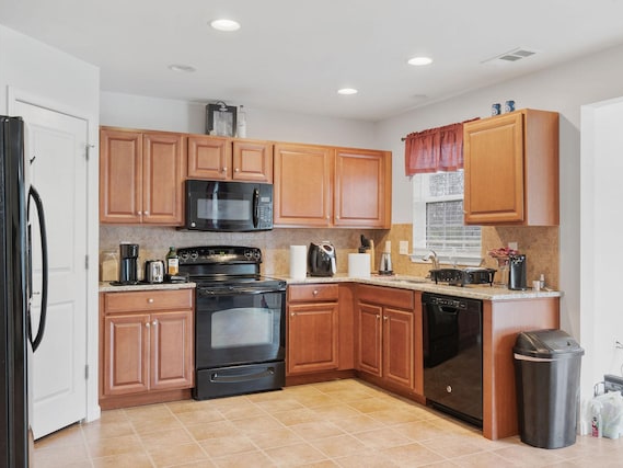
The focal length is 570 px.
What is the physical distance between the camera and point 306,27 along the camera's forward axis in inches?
130

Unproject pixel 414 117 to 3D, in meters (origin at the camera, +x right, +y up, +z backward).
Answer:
(0.97, 1.09, -5.34)

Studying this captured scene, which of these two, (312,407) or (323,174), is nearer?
(312,407)

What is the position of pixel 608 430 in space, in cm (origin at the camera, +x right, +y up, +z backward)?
(187, -123, -355)

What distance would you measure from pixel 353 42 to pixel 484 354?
6.98 feet

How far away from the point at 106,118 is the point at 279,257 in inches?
77.0

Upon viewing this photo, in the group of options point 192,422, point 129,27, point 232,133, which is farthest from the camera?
point 232,133

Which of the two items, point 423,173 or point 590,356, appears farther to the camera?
point 423,173

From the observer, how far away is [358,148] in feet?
18.8

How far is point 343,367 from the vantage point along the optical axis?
506 centimetres

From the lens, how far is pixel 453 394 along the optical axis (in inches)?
152

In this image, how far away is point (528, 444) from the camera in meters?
3.45

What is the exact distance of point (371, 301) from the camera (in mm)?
4816

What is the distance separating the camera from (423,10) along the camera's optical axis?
303 cm

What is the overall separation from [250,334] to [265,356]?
0.23m

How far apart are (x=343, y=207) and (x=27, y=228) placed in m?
3.63

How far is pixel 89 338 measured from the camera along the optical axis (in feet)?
12.9

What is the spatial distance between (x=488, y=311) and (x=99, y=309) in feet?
8.81

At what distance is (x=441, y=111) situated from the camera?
16.4ft

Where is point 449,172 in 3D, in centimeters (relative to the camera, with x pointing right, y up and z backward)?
(121, 54, -497)

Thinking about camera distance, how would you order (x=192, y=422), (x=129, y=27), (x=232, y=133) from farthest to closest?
(x=232, y=133) → (x=192, y=422) → (x=129, y=27)

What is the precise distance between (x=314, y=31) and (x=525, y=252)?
215 cm

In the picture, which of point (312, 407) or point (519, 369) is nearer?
point (519, 369)
